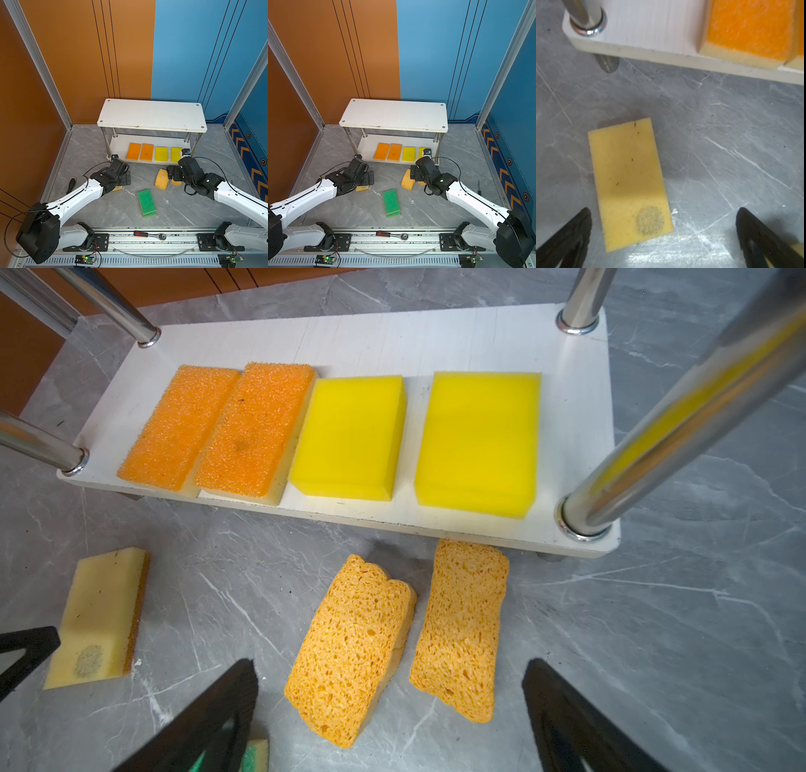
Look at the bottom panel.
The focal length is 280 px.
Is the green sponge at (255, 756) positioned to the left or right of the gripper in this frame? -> Left.
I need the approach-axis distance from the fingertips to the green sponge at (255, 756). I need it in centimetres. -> 5.1cm.
